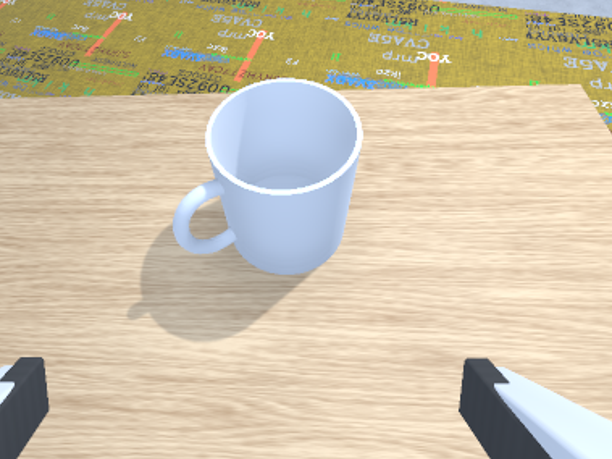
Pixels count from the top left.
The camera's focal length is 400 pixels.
**Can you estimate how far the surface at (x=486, y=47) is from the mug at (x=278, y=155) in mm?**
276mm.

**Say whether the mug at (x=278, y=155) is located less than 200mm from the camera that shot this.**
No.

**Which one is more distant from the lens: the surface at (x=323, y=378) or the surface at (x=486, y=47)?**
The surface at (x=486, y=47).

